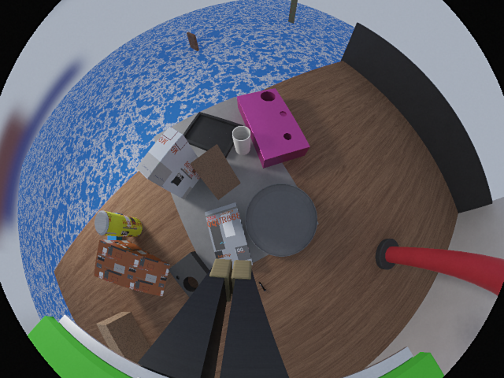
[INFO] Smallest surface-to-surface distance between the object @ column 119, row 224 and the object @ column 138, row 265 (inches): 0.7 inches
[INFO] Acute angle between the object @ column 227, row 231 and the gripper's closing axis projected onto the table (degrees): 73°
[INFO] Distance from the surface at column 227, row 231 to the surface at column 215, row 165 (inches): 5.7 inches
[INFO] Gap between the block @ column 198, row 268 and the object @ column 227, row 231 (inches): 0.7 inches
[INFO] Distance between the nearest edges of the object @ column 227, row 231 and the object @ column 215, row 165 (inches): 0.8 inches
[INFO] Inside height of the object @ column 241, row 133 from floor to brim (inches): 2.8 inches
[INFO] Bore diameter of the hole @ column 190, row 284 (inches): 1.5 inches
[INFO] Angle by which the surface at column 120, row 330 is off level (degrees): 90°
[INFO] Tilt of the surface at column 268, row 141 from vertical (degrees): 90°
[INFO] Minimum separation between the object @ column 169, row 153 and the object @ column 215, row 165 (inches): 0.2 inches
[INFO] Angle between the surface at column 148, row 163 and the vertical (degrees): 90°
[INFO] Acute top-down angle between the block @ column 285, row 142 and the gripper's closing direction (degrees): 69°
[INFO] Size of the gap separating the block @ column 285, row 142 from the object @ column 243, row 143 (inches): 0.4 inches
